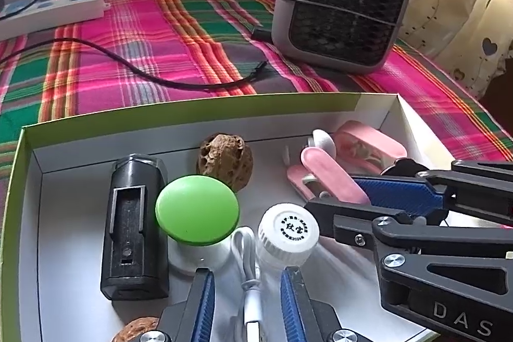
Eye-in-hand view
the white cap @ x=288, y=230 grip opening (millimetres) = 26
